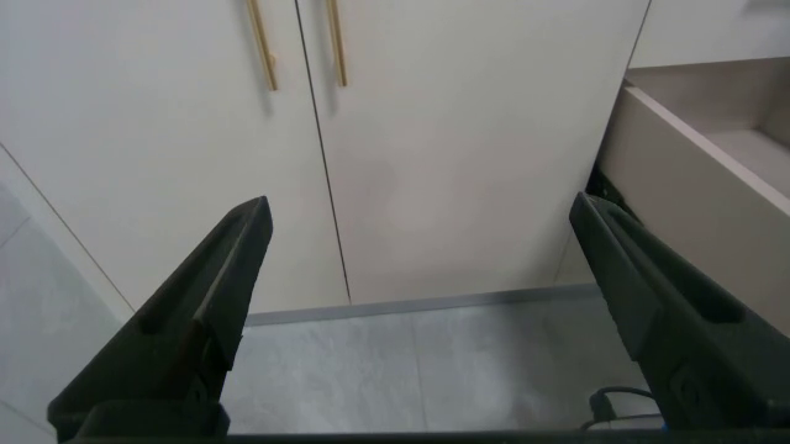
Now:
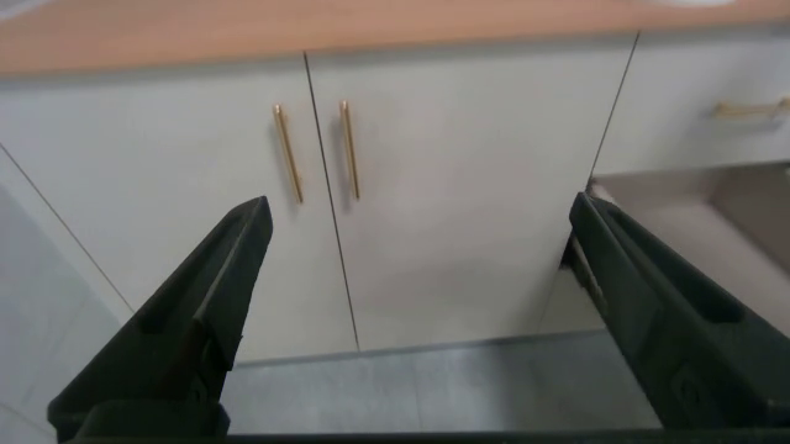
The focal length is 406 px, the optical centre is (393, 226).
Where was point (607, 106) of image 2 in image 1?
out of view
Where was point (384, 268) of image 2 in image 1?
[378, 194]
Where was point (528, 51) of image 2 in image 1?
out of view
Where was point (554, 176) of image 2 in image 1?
[583, 70]
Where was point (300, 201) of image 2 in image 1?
[274, 89]
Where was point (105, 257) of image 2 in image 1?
[42, 169]
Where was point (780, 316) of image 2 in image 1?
out of view
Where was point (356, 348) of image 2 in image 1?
[347, 302]
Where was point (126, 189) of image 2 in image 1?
[57, 70]
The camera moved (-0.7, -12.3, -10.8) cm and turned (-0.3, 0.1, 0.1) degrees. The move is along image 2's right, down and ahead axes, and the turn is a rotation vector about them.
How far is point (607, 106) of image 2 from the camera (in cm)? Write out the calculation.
Same point in image 1: out of view, so can't triangulate
Depth ≈ 54.1 cm
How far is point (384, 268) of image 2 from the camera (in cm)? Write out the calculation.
Same point in image 1: (378, 194)
Lens distortion: small
Corrected for the turn = (378, 194) rotated by (0.3, -0.1, -0.1) degrees = (377, 192)
Parallax in y = 192 − 268 = -76 px
Pixels from centre = 192 − 226 = -34 px
Depth = (focal length × move down − pixels from centre × move ahead) / parallax = (406 × (-12.3) − (-34) × (-10.8)) / (-76) = (-4993.8 − 367.2) / (-76) = -5361 / (-76) = 70.5 cm
